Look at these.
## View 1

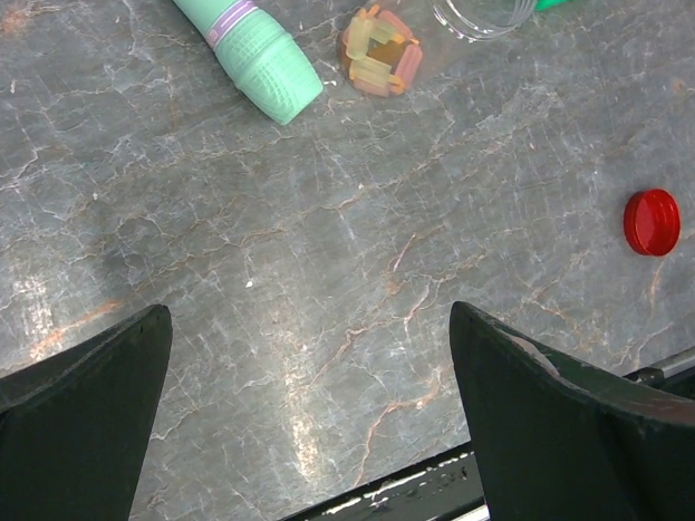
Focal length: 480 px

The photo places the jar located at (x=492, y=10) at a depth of 249 mm.
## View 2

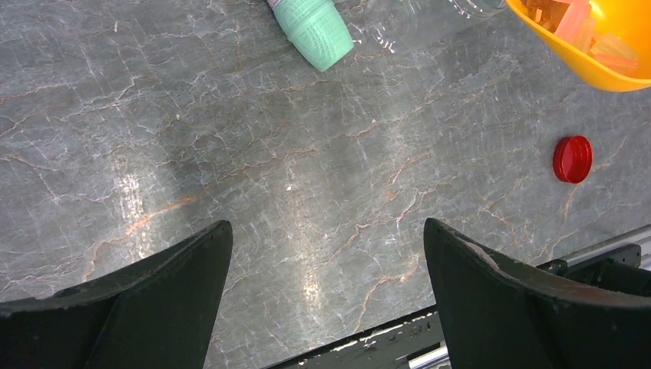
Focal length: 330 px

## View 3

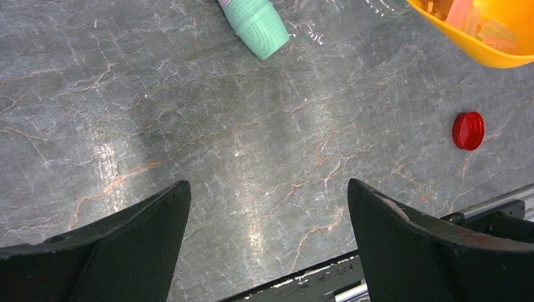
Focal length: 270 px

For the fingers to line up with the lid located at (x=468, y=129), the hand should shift 329 mm right.
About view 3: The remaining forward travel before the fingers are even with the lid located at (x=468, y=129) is 227 mm.
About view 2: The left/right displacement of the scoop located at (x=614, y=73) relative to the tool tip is 173 mm right.
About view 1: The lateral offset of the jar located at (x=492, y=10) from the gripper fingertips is 96 mm right.
